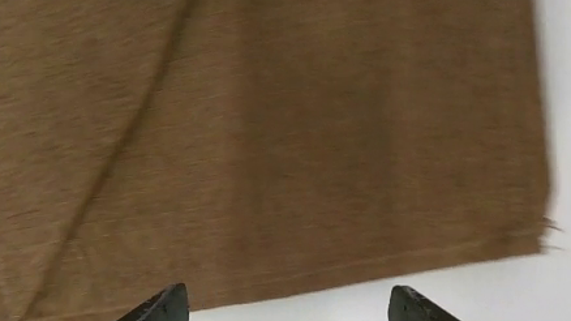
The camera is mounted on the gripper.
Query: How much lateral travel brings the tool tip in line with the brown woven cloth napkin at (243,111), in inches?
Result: 0.7 inches to the left
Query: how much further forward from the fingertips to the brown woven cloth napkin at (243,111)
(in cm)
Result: 9.0 centimeters
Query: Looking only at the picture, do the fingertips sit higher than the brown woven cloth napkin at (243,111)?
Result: no
